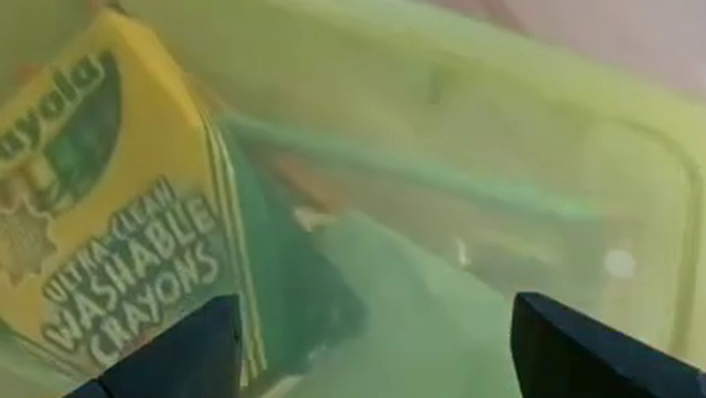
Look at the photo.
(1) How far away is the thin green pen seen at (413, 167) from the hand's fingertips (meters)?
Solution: The fingertips are 0.12 meters from the thin green pen seen at (413, 167).
